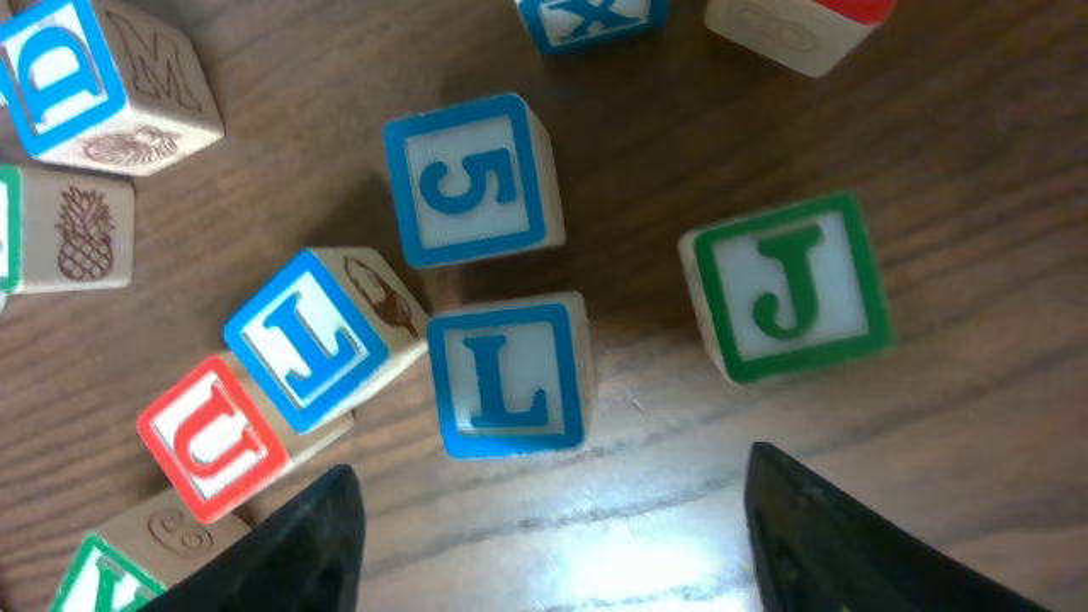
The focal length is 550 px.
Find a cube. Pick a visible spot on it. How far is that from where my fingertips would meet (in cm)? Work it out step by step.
Where the fingertips would meet: pixel (537, 505), depth ~ 9.5 cm
Cube: pixel (512, 359), depth ~ 11.0 cm
Forward = object depth - fingertip depth = 11.0 - 9.5 = 1.5 cm
Right of the fingertips ~ -0.5 cm
Down from the fingertips ~ -2.4 cm
Total distance = sqrt(forward**2 + right**2 + down**2) = sqrt(1.5**2 + (-0.5)**2 + (-2.4)**2) = 2.9 cm
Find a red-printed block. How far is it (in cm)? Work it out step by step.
Position in the image: (206, 430)
Edge pixels: (173, 387), (249, 495)
Apparent span = sqrt((249 - 173)**2 + (495 - 387)**2) = 132 px
Actual span ~ 3.0 cm
Depth = focal length * actual span / apparent span = 550 * 3.0 / 132 = 12.5 cm
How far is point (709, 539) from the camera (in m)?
0.137
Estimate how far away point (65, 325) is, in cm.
16.5
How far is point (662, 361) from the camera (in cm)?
13.5
